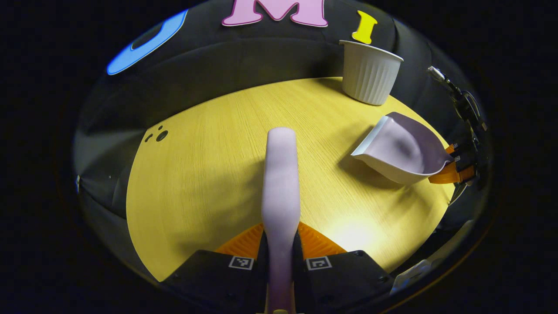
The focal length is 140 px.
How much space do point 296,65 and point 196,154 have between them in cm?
40.6

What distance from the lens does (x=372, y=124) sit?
0.26 m

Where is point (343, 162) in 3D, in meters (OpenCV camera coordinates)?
(0.106, 0.004, 0.209)

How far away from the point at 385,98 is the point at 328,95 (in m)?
0.18

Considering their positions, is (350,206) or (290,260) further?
(350,206)

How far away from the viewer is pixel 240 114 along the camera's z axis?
30.0cm

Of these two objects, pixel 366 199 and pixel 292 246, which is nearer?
pixel 292 246

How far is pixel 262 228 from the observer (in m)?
0.12

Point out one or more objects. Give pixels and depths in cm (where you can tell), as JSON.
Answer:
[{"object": "small pale lilac broom", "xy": [281, 183], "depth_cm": 11.2}, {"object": "garbage bin", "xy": [369, 71], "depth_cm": 21.7}, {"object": "dustpan", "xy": [401, 150]}, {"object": "cable", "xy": [474, 104]}, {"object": "yellow desktop", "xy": [209, 165], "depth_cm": 22.1}]

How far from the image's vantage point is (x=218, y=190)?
19.4cm

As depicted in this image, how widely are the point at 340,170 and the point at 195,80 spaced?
0.43 m

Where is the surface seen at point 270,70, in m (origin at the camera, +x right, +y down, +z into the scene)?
(-0.023, -0.307, 0.344)

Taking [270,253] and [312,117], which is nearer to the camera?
[270,253]

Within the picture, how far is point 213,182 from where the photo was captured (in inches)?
7.97

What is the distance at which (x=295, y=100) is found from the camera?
32.1 cm

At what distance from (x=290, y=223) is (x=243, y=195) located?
109 mm

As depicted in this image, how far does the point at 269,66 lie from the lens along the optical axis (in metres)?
0.33

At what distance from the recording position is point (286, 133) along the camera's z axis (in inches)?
5.52
